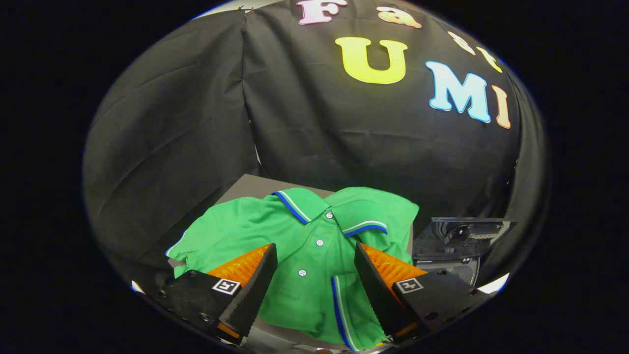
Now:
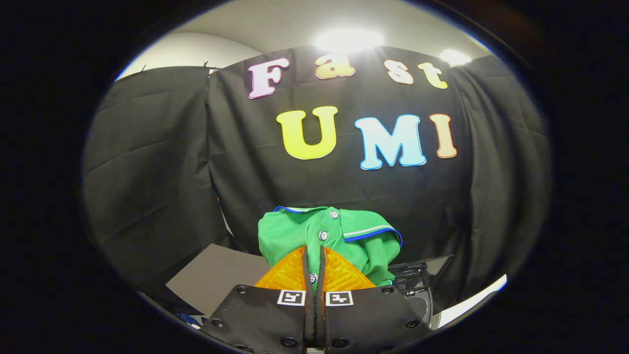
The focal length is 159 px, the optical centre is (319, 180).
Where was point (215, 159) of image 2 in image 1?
[252, 77]
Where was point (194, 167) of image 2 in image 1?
[224, 87]
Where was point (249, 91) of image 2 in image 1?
[299, 18]
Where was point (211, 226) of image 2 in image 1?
[238, 155]
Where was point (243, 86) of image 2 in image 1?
[291, 16]
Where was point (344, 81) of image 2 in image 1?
[411, 30]
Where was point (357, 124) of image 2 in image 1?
[427, 64]
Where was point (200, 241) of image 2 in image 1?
[222, 177]
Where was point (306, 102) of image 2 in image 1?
[371, 34]
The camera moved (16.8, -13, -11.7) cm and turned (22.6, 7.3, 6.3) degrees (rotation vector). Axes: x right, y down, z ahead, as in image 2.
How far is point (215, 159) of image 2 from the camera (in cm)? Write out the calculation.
Same point in image 1: (252, 77)
Lens distortion: too large to triangulate
Depth ≈ 77.3 cm
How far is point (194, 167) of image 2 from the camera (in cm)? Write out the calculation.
Same point in image 1: (224, 87)
Lens distortion: too large to triangulate
Depth ≈ 67.5 cm
